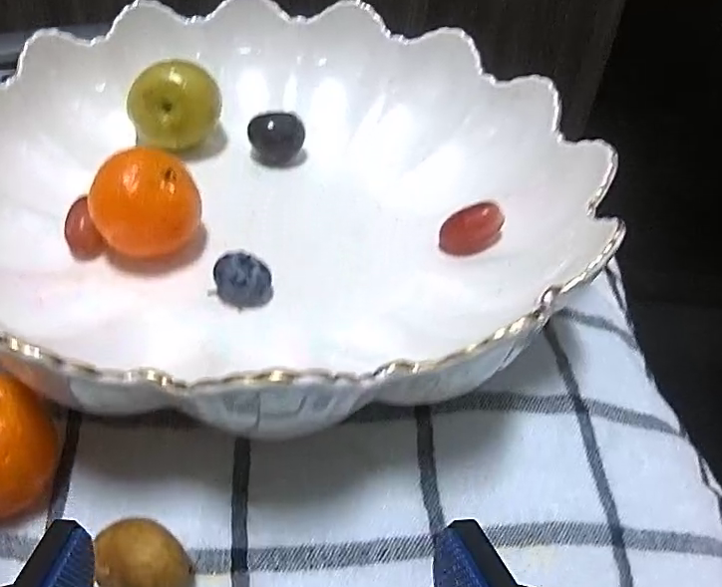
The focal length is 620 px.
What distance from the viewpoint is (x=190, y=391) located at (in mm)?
134

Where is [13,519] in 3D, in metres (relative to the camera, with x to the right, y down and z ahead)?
(-0.107, 0.070, 0.160)

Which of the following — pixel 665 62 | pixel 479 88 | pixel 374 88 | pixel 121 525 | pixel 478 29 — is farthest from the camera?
pixel 478 29

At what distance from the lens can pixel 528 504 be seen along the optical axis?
0.621 ft

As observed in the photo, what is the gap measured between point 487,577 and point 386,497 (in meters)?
0.094

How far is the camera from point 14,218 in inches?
9.23

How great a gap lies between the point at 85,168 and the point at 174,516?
0.621ft

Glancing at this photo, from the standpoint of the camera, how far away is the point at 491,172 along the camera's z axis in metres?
0.289

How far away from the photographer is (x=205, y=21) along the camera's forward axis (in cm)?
32.5

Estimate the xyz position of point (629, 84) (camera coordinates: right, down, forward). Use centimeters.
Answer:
(31.1, -24.1, 62.8)

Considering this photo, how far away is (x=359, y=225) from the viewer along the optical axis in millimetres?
283

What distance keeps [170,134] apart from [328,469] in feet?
0.605

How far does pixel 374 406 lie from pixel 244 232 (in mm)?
102

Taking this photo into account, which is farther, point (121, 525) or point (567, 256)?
point (567, 256)

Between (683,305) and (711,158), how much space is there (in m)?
0.152

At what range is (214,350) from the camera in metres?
0.213

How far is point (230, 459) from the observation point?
0.190 m

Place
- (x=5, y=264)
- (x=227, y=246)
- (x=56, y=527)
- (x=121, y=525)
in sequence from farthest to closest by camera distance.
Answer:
1. (x=227, y=246)
2. (x=5, y=264)
3. (x=121, y=525)
4. (x=56, y=527)

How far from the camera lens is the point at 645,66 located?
0.595 meters

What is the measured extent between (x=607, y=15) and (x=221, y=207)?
0.594 metres

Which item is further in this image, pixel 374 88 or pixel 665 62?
pixel 665 62

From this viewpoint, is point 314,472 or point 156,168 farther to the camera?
point 156,168

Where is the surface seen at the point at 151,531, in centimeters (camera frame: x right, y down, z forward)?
(-5.4, 6.2, 14.7)
